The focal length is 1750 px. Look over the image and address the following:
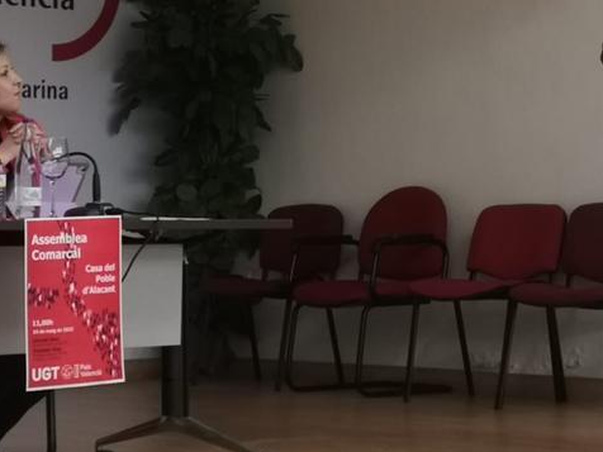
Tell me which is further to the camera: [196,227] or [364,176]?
[364,176]

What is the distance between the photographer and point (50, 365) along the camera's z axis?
459cm

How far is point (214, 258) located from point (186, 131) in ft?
2.27

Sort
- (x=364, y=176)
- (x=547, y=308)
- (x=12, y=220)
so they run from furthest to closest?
(x=364, y=176), (x=547, y=308), (x=12, y=220)

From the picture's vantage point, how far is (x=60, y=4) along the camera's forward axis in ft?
30.2

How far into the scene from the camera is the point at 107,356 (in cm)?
472

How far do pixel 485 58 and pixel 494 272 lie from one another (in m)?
1.09

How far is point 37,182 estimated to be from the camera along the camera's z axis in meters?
4.88

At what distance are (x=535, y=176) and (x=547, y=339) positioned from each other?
0.76m

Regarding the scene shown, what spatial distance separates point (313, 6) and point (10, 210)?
14.8 feet

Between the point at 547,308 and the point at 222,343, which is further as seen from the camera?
the point at 222,343

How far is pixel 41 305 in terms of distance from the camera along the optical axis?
180 inches

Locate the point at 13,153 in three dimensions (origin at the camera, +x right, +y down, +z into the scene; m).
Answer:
(-0.82, -0.21, 5.01)

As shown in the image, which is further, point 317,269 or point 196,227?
point 317,269

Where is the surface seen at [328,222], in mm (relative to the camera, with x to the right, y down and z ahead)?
(138, -19, 8854)

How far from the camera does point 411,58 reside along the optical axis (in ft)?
28.5

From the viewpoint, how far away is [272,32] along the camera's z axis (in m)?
9.07

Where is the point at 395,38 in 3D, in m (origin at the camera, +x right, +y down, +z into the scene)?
(0.47, -0.94, 8.75)

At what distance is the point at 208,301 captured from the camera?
9.05 meters

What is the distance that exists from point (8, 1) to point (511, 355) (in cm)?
317

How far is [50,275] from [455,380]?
13.6 ft

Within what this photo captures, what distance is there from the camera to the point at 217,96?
9.08m

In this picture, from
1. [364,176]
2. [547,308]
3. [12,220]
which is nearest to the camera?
[12,220]
